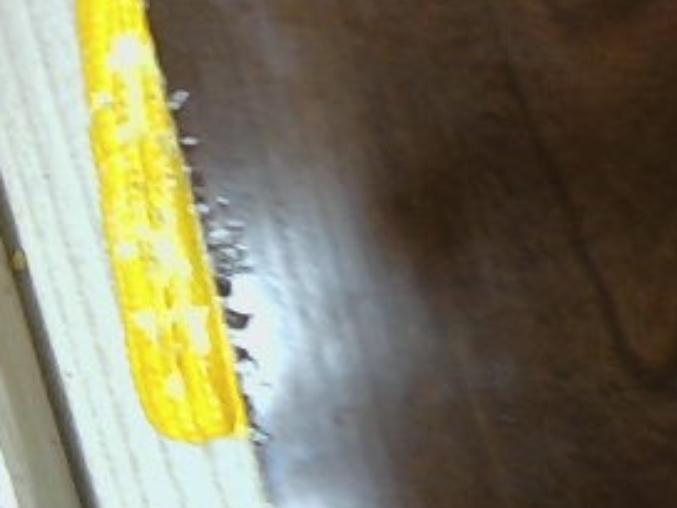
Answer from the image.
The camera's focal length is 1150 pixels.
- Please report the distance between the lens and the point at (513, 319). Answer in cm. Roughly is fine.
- Approx. 28cm
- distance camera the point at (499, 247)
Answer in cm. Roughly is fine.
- Approx. 28cm
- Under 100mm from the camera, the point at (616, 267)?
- Nope
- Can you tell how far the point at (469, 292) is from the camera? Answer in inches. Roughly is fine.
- Approx. 11in
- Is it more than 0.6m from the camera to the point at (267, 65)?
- Nope
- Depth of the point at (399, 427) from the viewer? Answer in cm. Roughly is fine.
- Approx. 29cm
